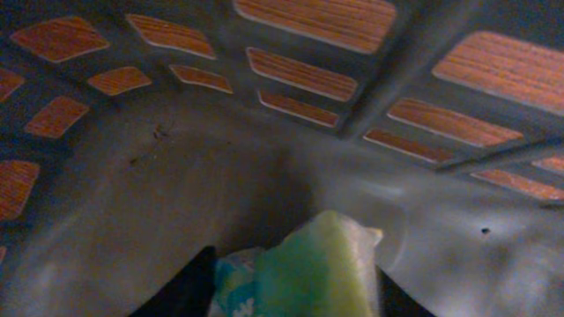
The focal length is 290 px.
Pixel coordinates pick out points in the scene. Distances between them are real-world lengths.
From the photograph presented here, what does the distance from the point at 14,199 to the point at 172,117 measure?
0.059m

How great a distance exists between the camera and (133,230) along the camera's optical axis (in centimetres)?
11.0

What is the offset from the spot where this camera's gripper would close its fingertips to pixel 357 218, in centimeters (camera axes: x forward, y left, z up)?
(0.8, -2.8, 1.2)

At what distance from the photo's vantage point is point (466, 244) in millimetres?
100

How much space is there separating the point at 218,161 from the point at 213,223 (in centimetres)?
2.3

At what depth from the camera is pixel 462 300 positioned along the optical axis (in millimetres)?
100

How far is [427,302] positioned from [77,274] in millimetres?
132

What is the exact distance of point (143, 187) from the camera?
0.110 metres

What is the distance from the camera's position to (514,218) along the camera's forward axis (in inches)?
3.82

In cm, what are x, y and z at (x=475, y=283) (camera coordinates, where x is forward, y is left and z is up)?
(10.0, -6.8, -4.4)

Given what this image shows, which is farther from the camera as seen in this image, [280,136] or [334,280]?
[280,136]

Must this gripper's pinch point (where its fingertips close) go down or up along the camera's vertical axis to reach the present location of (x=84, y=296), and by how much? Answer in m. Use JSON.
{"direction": "down", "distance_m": 0.019}

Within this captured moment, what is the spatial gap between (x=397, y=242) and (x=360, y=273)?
36 mm

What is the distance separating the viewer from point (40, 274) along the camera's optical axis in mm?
109

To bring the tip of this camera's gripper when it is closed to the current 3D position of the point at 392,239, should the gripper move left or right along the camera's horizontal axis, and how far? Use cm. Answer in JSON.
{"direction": "right", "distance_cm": 4.1}

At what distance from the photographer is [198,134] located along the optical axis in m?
0.109

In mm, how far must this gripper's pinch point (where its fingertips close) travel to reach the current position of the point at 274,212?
18

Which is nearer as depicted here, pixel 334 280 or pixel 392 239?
pixel 334 280

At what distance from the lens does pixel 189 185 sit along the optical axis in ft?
0.358

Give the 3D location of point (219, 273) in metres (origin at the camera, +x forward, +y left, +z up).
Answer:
(0.088, 0.019, -0.035)

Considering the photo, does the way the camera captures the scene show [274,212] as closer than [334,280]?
No

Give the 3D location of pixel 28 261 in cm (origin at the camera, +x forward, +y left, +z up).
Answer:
(10.7, 9.6, -3.9)

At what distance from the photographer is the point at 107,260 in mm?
110

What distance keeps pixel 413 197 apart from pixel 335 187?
0.027 metres
